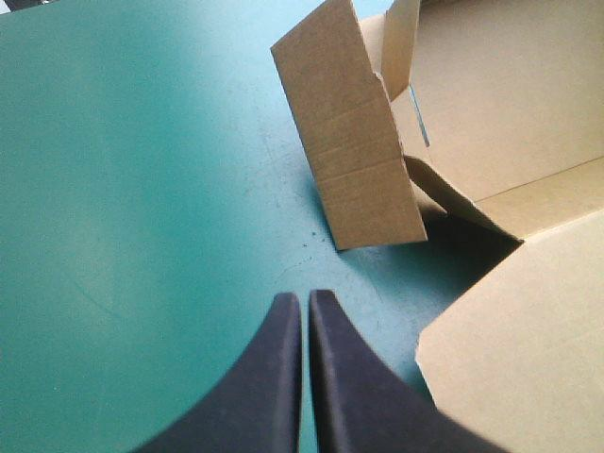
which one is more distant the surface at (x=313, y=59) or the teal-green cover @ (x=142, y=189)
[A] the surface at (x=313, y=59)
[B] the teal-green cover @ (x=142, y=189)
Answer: [B] the teal-green cover @ (x=142, y=189)
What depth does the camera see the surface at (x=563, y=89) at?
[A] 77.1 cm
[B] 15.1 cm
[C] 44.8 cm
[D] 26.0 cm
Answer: [C] 44.8 cm
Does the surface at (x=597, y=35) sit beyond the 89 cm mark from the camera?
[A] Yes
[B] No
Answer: [B] No
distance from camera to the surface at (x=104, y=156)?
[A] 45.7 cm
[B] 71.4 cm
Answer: [A] 45.7 cm
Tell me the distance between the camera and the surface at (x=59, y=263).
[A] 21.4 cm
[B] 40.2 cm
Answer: [B] 40.2 cm
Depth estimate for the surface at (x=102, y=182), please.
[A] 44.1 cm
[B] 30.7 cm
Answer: [A] 44.1 cm
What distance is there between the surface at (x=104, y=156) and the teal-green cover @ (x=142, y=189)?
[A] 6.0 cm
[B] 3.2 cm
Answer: [A] 6.0 cm
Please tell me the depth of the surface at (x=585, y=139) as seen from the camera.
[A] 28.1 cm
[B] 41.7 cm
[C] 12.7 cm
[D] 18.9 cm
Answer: [B] 41.7 cm
